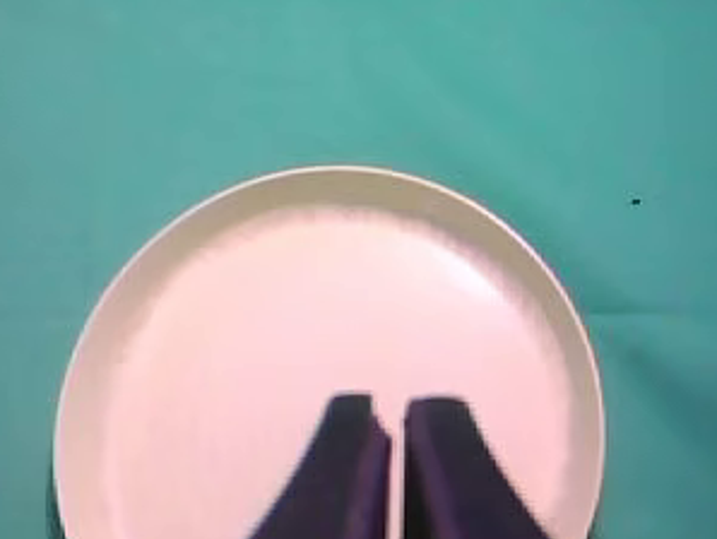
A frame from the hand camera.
> Is the spot at (70,176) more distant from the camera than 25 inches? Yes or no?
no
> What's the distance from my viewpoint to the plate at (253,328) in inches? Use a full sentence.
The plate at (253,328) appears at a camera distance of 17.5 inches.
> Estimate depth: the spot at (581,263). Give it in inches. Use a full sentence.
The distance from the camera to the spot at (581,263) is 17.3 inches.
> Could you check if the spot at (403,15) is closer to the camera than 40 inches? Yes or no?
yes
> Estimate the true distance between the spot at (70,176) and the plate at (253,328). Give it in inches. Use a full sentence.
The real-world distance between the spot at (70,176) and the plate at (253,328) is approximately 3.9 inches.
> What distance is there between the spot at (417,520) and the spot at (326,340) in inches? Use a full sentence.
The spot at (417,520) and the spot at (326,340) are 13.7 inches apart.
